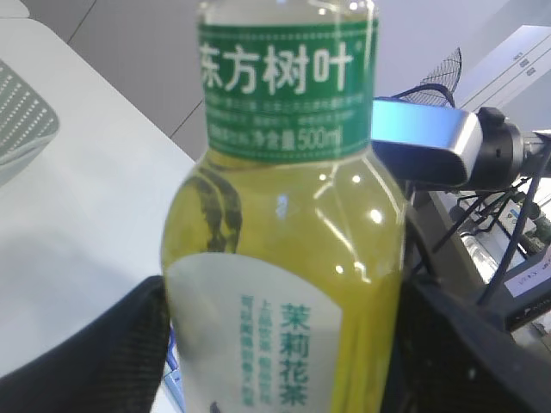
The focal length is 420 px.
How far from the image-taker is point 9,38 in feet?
1.977

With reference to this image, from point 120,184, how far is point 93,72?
0.254 meters

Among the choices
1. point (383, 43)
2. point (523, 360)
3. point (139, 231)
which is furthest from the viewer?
point (383, 43)

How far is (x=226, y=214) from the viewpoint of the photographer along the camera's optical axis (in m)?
0.088

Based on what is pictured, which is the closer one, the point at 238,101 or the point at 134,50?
the point at 238,101

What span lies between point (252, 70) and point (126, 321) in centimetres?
5.9

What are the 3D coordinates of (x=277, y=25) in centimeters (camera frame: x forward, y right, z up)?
(7.6, 0.0, 3.0)

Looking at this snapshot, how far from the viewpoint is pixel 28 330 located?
0.351 metres

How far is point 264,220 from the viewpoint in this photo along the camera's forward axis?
86 mm

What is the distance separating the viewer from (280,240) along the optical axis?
85 mm

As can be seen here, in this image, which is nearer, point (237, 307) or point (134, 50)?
point (237, 307)

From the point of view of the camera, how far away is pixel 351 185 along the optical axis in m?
0.091

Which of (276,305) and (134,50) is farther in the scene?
(134,50)

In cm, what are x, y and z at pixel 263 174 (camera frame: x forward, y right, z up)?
(8.7, -0.3, 0.4)

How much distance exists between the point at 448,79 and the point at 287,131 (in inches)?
74.82

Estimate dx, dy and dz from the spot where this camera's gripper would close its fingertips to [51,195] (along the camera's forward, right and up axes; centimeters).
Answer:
(34.5, -24.7, 2.8)

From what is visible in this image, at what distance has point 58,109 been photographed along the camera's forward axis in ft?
1.876

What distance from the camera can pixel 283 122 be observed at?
8.3 cm

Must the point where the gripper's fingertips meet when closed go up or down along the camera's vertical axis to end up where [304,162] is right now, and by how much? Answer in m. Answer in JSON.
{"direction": "up", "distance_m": 0.038}

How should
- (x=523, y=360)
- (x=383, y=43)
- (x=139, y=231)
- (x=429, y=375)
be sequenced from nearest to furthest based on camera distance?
(x=523, y=360), (x=429, y=375), (x=139, y=231), (x=383, y=43)

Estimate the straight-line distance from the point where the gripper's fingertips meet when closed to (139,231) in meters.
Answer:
0.442

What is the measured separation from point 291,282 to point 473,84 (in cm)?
282.5

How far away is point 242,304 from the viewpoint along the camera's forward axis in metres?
0.089

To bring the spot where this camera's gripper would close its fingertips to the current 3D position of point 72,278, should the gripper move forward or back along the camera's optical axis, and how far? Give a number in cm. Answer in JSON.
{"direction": "forward", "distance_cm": 29.4}

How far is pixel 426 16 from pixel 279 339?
42.68 inches

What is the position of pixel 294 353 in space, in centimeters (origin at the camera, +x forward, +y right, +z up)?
(9.1, 0.4, -3.5)

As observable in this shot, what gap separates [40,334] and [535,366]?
1.252 feet
